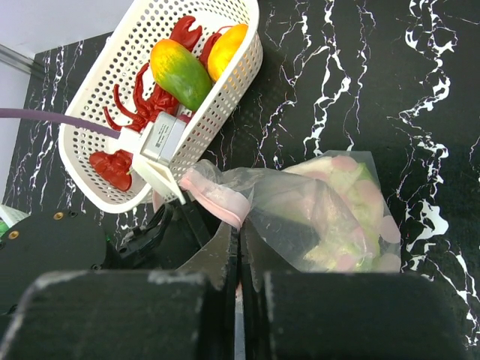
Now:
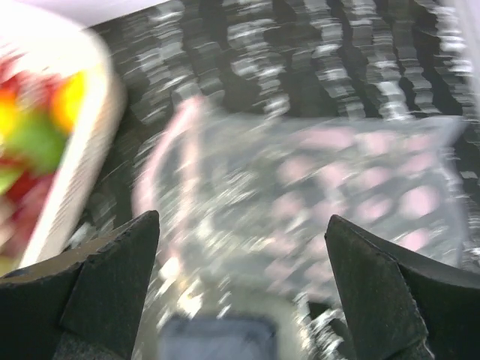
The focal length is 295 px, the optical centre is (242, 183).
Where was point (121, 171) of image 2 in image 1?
[238, 134]
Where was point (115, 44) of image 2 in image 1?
[263, 10]
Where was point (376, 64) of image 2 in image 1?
out of view
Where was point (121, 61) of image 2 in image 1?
[265, 27]
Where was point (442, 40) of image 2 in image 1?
out of view
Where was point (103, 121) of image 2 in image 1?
[235, 77]
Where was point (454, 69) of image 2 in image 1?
out of view
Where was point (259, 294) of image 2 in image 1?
hidden
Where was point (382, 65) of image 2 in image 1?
out of view
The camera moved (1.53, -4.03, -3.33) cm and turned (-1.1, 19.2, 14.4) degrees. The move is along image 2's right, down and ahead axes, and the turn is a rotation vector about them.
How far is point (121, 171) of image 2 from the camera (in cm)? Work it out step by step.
Match in image 1: (238, 134)
Lens distortion: small
Without the rotation = (238, 134) rotated by (1.1, -19.2, -14.4) degrees = (121, 140)
Shift in y = 140 − 171 = -31 px
Pixels from centre = 140 − 183 = -43 px
Depth = (focal length × move down − pixels from centre × move ahead) / shift = (295 × (-4.03) − (-43) × (-3.33)) / (-31) = (-1188.85 − 143.19) / (-31) = -1332.04 / (-31) = 43.0 cm
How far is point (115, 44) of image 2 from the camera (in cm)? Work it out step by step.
Match in image 1: (263, 10)
Lens distortion: small
Without the rotation = (263, 10) rotated by (1.1, -19.2, -14.4) degrees = (114, 5)
Shift in y = 5 − 44 = -39 px
Pixels from centre = 5 − 183 = -178 px
Depth = (focal length × move down − pixels from centre × move ahead) / shift = (295 × (-4.03) − (-178) × (-3.33)) / (-39) = (-1188.85 − 592.74) / (-39) = -1781.59 / (-39) = 45.7 cm
